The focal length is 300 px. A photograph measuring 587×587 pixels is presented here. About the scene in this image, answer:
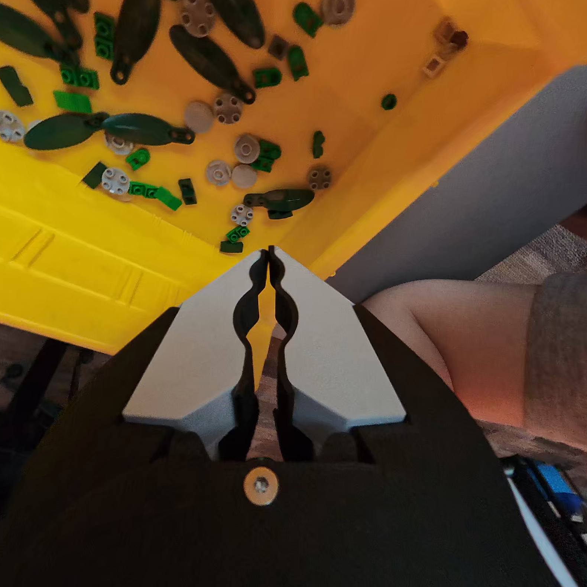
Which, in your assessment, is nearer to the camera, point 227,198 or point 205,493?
point 205,493

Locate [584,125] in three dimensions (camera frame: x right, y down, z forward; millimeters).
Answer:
(177, -104, 193)

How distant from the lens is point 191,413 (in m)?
0.065

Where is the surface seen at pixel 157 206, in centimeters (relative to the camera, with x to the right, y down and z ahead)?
(-9.3, -5.9, 19.2)

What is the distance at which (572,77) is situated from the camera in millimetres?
173

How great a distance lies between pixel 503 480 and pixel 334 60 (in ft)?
0.589

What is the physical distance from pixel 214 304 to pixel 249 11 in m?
0.133

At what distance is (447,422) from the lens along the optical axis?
0.222ft

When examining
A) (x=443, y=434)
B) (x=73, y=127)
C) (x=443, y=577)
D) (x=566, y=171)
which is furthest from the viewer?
(x=566, y=171)

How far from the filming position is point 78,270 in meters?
0.144

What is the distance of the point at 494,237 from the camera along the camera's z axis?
0.251m

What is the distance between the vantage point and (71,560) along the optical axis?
0.042 m

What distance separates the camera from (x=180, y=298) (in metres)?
0.176

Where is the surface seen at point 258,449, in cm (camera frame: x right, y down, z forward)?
(-29.9, 124.6, 246.6)

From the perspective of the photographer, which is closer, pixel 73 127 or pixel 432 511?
pixel 432 511

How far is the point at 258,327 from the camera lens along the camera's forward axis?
8.05 inches

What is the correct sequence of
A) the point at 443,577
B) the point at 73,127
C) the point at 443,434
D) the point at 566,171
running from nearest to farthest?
the point at 443,577 < the point at 443,434 < the point at 73,127 < the point at 566,171

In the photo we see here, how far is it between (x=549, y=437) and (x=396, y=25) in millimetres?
261

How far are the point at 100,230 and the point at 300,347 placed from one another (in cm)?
14.9

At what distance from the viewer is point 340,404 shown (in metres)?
0.069

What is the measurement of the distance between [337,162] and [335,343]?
5.58 inches

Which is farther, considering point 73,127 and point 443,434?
point 73,127

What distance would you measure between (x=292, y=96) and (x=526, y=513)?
536 millimetres
